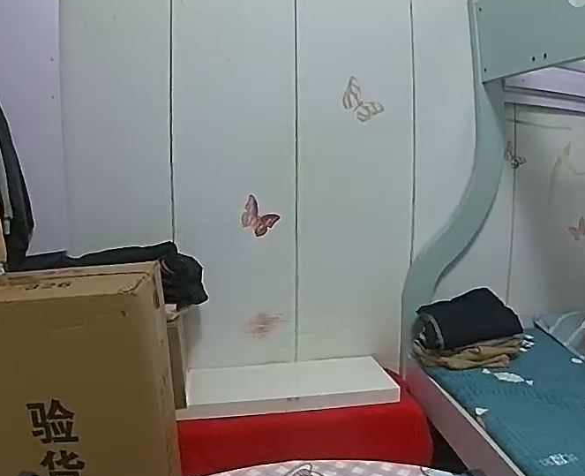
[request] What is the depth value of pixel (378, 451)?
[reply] About 153 centimetres.
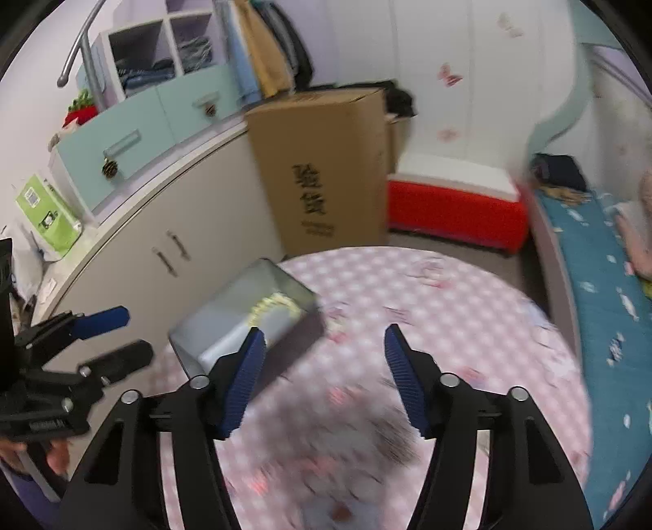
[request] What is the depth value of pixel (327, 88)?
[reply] About 111 centimetres.
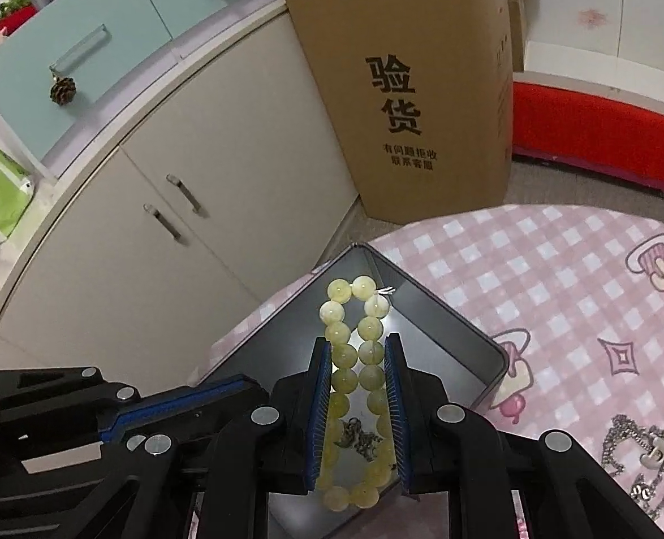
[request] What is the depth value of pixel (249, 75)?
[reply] About 66 centimetres.
